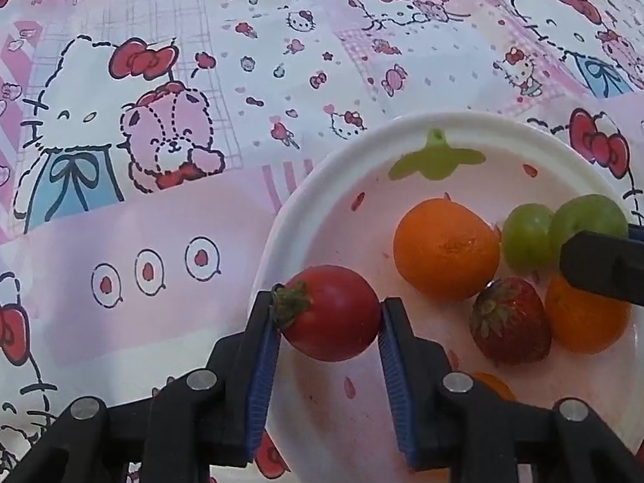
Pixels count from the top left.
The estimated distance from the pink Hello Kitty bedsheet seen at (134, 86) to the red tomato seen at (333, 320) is 16.0 cm.
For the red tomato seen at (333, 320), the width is 2.9 cm.
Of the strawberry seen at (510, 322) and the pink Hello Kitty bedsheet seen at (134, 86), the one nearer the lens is the strawberry.
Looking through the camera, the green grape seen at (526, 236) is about 15.9 cm away.
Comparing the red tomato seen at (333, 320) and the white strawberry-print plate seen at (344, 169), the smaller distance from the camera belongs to the red tomato.
